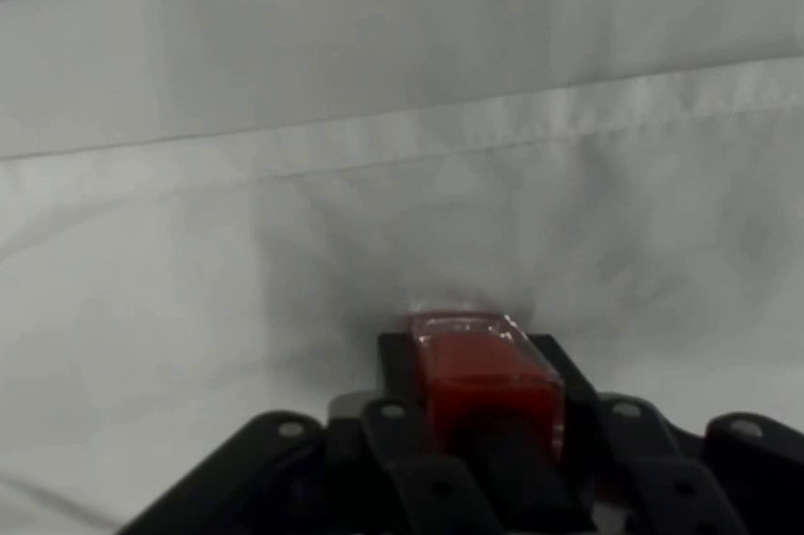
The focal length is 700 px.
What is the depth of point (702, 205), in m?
0.171
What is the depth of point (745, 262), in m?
0.175
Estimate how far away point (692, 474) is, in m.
0.101
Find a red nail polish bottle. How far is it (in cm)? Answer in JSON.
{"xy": [491, 384], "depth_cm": 13.5}
